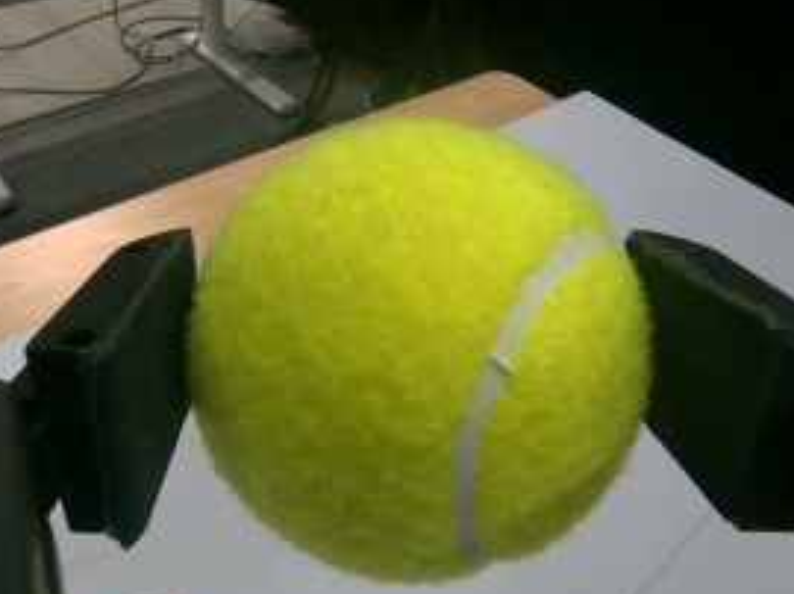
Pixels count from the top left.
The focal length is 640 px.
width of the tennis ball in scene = 67 millimetres
